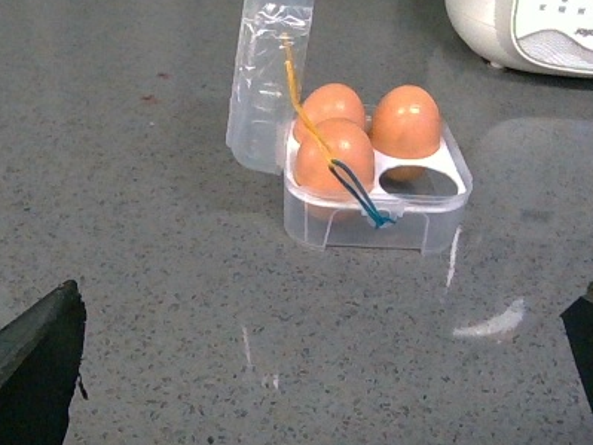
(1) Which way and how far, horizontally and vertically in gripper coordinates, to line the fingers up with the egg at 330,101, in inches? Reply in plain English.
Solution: To center the egg at 330,101 on the tool axis, the gripper moves 1.0 in to the right and 2.4 in down.
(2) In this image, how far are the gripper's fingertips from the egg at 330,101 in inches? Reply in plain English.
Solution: Distance from the claw tips to the egg at 330,101 is estimated at 9.7 in.
